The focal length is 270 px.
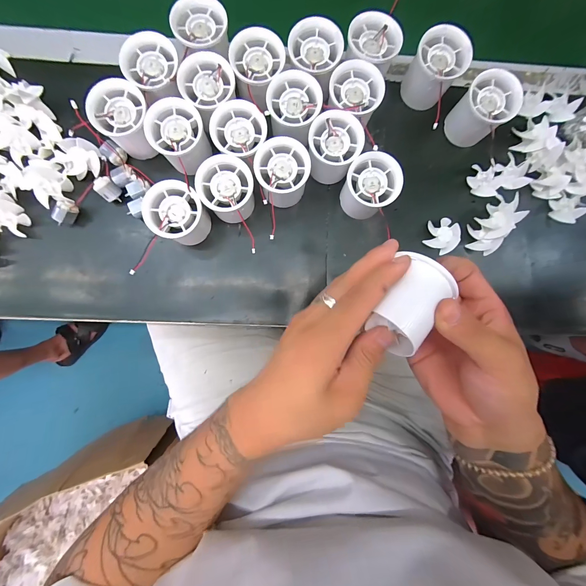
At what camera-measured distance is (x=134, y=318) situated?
315 mm

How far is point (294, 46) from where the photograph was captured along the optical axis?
0.910ft

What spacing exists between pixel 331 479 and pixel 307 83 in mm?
396

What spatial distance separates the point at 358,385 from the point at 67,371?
1598mm

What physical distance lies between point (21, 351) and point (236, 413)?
1.03 meters

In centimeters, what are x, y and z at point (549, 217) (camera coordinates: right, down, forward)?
(31.5, -9.2, 33.0)

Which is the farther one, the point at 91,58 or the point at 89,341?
the point at 89,341

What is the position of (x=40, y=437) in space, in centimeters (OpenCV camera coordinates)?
(-114.3, 65.5, 121.6)

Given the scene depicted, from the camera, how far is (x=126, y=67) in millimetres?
268

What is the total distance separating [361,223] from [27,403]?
1596 millimetres

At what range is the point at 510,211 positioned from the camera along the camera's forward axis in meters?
0.31

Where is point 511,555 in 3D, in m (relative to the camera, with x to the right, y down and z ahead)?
(0.171, 0.205, 0.209)

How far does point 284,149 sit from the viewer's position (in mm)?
278

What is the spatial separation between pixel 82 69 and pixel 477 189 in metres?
0.49

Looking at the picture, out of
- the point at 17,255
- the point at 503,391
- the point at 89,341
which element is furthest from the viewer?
the point at 89,341

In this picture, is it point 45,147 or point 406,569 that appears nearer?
point 406,569

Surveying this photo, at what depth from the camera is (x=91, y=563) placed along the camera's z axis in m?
0.21

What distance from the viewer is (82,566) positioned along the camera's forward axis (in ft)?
0.70

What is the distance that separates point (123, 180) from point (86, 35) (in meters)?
0.18

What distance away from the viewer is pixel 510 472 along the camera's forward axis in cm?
21.6

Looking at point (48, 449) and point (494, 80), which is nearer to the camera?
point (494, 80)

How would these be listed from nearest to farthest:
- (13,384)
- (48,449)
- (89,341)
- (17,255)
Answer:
(17,255) → (89,341) → (13,384) → (48,449)

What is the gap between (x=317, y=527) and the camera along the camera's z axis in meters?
0.22
